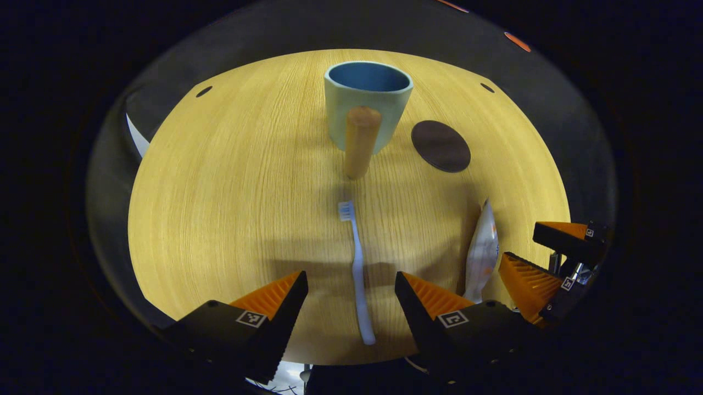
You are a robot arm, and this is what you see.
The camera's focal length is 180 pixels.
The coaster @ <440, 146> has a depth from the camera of 18 cm.
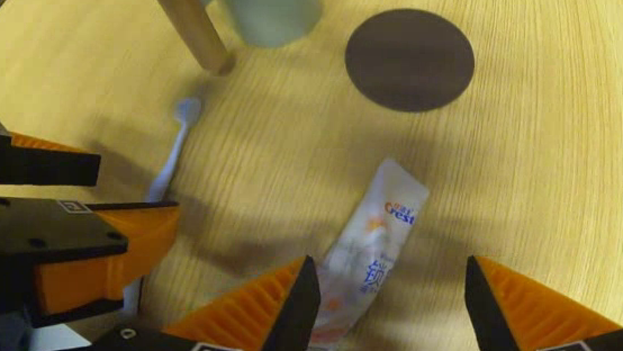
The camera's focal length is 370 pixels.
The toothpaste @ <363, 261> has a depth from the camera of 18 cm.
